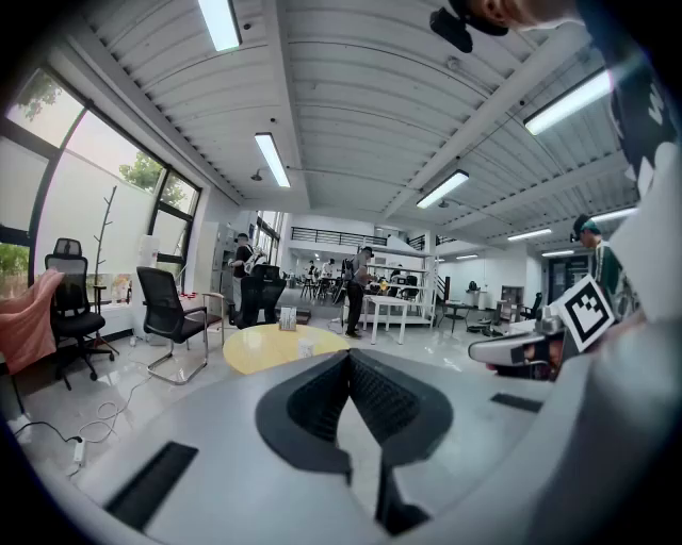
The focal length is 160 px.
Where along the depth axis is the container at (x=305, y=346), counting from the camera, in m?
0.60
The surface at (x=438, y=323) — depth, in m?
4.08
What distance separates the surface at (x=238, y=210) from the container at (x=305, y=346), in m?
4.61
